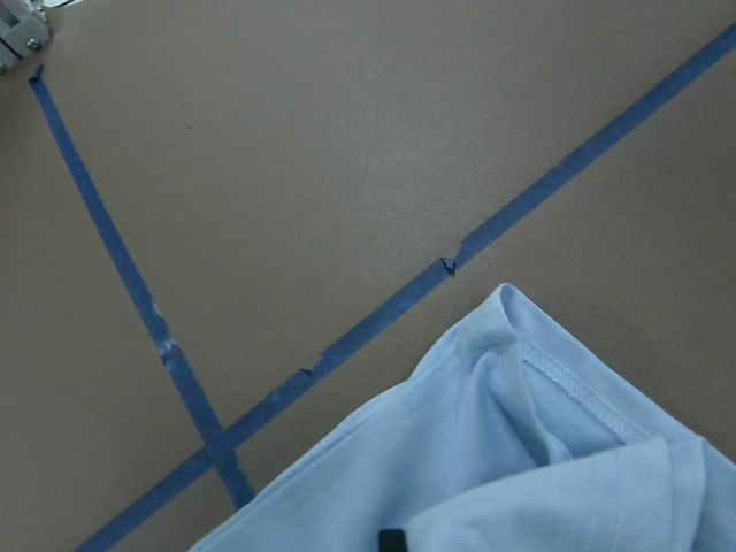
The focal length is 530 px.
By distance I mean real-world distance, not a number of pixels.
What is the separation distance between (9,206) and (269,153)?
7.33 inches

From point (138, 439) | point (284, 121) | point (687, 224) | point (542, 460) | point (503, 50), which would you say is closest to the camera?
point (542, 460)

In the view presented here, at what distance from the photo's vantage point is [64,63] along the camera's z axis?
40.6cm

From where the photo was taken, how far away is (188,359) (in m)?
0.25

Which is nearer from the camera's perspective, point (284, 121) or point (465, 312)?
point (465, 312)

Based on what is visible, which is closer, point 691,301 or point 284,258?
point 691,301

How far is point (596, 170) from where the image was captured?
0.769 feet

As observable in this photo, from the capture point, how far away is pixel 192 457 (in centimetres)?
22.8

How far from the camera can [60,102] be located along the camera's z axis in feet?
1.26

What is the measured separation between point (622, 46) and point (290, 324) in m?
0.21

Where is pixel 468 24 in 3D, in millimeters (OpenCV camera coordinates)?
(56, -141, 300)

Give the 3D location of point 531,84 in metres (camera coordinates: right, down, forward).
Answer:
(0.082, -0.095, 0.267)

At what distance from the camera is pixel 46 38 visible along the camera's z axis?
1.383 feet

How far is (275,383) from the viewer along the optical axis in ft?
0.76

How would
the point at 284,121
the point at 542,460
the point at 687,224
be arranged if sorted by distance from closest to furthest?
the point at 542,460, the point at 687,224, the point at 284,121

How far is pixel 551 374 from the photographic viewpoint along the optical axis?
19.3cm

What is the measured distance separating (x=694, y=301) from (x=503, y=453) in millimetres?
91

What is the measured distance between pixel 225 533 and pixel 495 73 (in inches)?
9.76

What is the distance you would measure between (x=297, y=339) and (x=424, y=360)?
2.45 inches

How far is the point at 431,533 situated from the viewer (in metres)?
0.17

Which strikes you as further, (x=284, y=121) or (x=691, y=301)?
(x=284, y=121)

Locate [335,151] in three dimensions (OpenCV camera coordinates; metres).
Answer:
(-0.018, -0.066, 0.285)

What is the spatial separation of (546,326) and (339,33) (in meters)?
0.23
